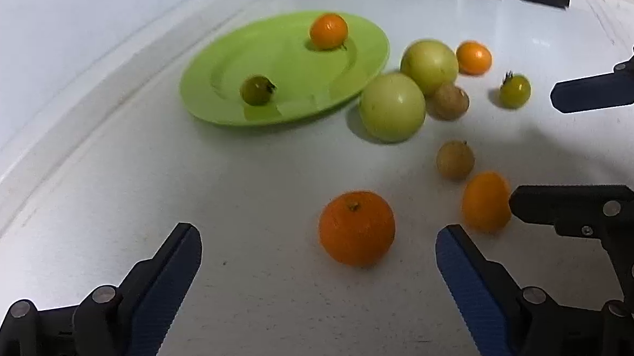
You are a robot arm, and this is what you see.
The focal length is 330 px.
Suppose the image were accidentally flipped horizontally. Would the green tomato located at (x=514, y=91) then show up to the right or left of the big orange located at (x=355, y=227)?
left
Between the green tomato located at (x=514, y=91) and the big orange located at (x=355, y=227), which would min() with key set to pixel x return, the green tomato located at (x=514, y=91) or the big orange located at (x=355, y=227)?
the big orange
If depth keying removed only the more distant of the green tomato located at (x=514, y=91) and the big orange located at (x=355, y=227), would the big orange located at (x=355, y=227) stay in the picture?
yes
